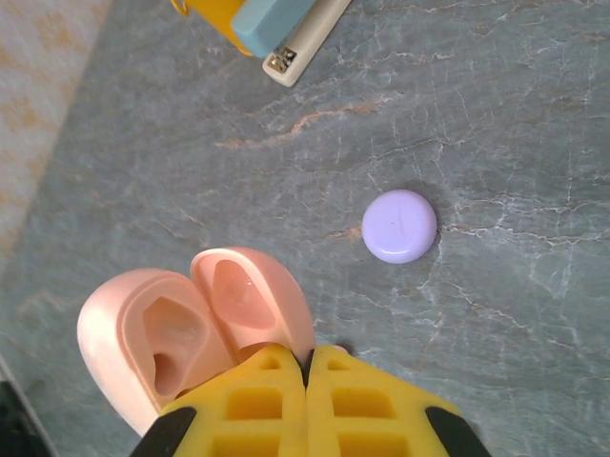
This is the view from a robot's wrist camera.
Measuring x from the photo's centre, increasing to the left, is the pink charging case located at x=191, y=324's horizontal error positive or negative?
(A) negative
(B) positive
B
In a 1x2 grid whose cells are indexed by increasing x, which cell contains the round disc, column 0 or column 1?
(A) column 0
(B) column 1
B
